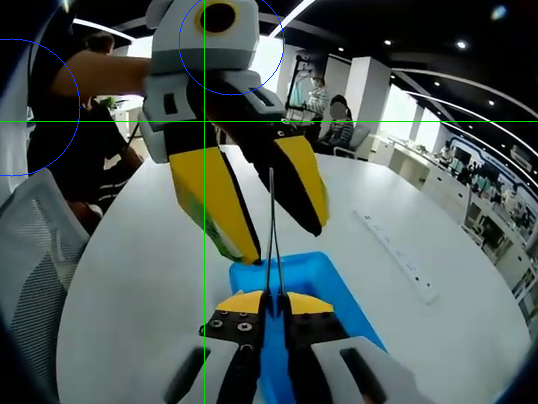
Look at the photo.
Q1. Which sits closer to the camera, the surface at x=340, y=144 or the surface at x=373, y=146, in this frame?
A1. the surface at x=340, y=144

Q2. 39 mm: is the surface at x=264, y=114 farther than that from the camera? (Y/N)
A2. Y

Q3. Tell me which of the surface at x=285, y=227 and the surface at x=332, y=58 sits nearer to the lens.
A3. the surface at x=285, y=227

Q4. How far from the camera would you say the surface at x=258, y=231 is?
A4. around 322 mm

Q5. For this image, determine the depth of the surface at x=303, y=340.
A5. around 58 mm

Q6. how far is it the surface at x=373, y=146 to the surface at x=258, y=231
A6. around 4588 mm

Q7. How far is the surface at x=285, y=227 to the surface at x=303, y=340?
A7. around 288 mm

